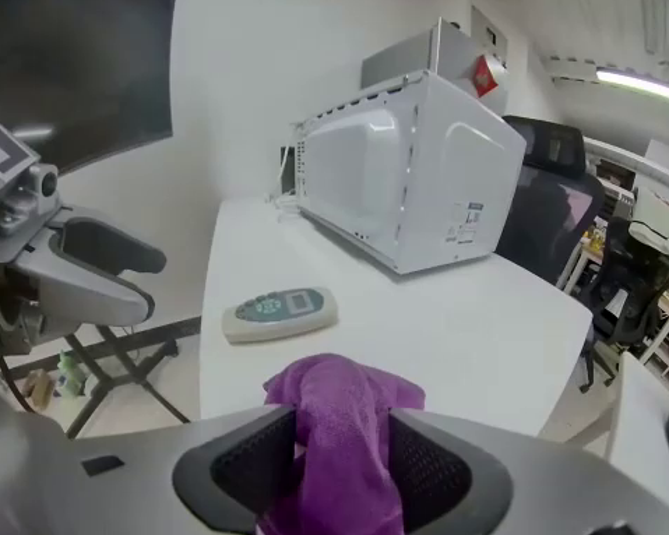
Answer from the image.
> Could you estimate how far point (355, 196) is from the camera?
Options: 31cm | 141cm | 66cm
31cm
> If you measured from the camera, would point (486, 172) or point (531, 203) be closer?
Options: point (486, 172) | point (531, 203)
point (486, 172)
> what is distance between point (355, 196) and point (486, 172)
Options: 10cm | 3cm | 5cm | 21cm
21cm
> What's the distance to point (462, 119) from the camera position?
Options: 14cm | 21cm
21cm
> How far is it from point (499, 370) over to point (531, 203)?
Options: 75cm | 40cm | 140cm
75cm
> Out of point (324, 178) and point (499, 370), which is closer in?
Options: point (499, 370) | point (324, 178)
point (499, 370)
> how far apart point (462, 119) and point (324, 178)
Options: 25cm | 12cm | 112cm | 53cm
25cm
